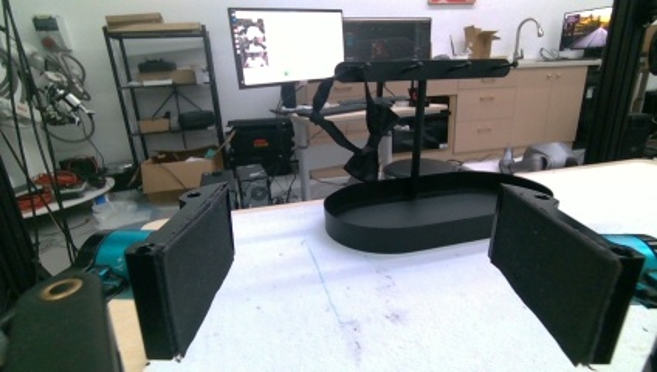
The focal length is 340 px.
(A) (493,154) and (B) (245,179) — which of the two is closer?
(B) (245,179)

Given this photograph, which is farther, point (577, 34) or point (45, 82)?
point (577, 34)

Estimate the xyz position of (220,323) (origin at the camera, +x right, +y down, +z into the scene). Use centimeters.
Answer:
(-8.7, 11.0, 26.9)

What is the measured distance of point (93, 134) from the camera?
279.2 cm

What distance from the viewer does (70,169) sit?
2.554 m

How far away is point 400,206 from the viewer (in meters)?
0.476

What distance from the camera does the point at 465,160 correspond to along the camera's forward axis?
303.9cm

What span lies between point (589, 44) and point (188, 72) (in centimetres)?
374.1

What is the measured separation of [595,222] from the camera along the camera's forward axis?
402 mm

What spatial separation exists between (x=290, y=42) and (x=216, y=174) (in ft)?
2.550

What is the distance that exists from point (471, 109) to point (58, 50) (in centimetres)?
336.6

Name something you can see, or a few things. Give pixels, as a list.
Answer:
- dark bow tie (372,140)

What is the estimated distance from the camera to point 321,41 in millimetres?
1766

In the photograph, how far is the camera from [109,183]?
252.9 centimetres

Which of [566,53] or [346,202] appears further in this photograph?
[566,53]

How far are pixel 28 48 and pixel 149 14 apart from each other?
0.879 meters

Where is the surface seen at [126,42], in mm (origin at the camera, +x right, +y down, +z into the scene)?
(-1655, -1172, 2726)

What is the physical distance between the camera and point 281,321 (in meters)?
0.267
